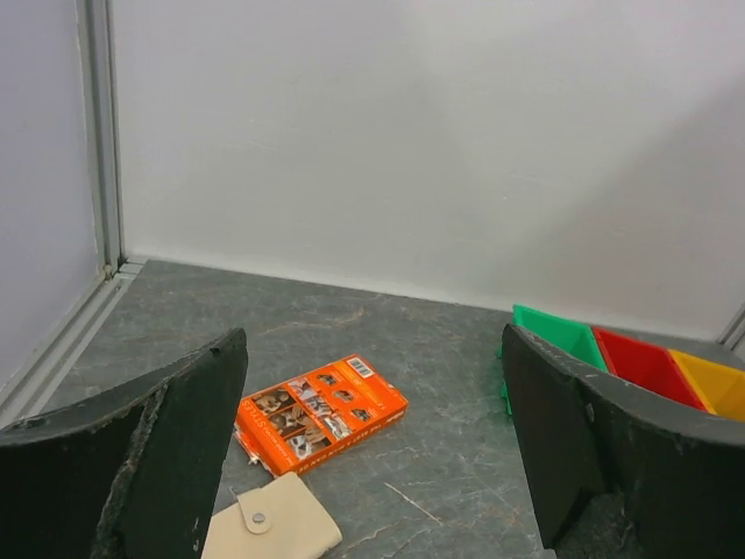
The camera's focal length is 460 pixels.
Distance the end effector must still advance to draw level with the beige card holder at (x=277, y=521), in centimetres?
1.3
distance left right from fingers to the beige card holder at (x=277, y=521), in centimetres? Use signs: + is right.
-8.5
